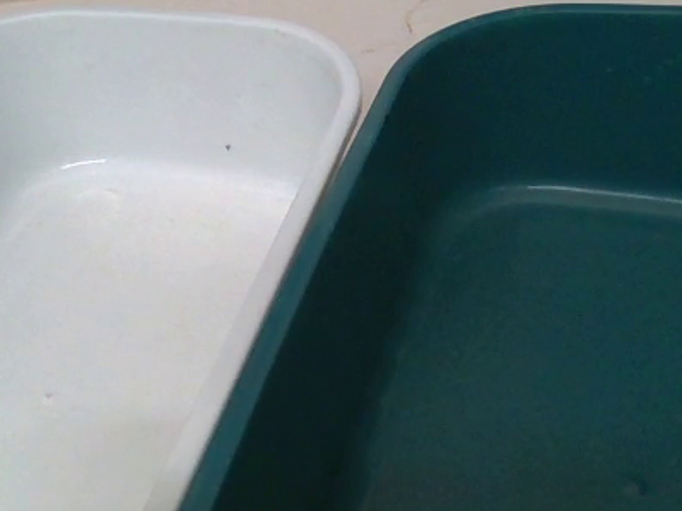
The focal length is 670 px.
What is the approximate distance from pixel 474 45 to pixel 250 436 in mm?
146

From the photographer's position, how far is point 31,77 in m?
0.253

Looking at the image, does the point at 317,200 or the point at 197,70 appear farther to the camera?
the point at 197,70

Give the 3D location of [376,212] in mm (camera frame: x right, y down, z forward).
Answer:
(10, -12, 192)

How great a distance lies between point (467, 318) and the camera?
20.7cm

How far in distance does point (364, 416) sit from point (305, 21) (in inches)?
9.76

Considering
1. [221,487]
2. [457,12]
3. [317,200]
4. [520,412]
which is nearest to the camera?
[221,487]

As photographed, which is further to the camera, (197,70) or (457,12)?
(457,12)

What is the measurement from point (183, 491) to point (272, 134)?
0.159m

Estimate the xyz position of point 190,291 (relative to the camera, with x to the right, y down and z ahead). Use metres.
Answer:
(-0.051, 0.012, 0.226)

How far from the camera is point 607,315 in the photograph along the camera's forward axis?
0.666 feet

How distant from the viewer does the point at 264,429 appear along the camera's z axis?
126 mm

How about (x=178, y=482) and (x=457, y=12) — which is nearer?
(x=178, y=482)

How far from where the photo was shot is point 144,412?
19.3 cm

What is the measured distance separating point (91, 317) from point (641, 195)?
7.51 inches

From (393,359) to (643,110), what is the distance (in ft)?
0.371

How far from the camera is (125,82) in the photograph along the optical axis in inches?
10.00

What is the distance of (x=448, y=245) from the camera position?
0.230 meters

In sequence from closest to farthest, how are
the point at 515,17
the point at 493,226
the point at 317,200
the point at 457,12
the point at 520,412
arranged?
the point at 317,200 < the point at 520,412 < the point at 515,17 < the point at 493,226 < the point at 457,12

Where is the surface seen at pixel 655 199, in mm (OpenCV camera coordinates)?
(106, -19, 233)

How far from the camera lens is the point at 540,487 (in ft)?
0.546

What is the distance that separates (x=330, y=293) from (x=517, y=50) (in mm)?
109

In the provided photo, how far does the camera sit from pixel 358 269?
17.8 cm
